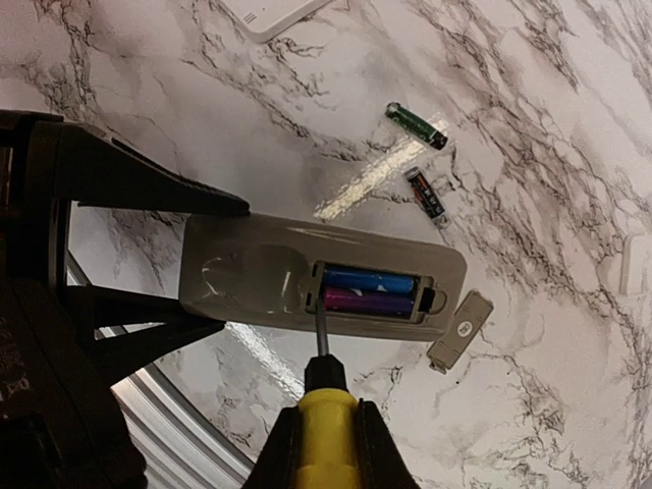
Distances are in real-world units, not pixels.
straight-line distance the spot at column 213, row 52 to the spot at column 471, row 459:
0.370 m
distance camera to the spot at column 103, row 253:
0.209 m
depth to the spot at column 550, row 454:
0.248 m
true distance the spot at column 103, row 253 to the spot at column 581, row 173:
0.359 m
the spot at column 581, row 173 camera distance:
0.220 m
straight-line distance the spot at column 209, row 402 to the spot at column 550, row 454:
0.320 m
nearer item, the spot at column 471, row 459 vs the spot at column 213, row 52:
The spot at column 213, row 52
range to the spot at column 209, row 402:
0.223 m
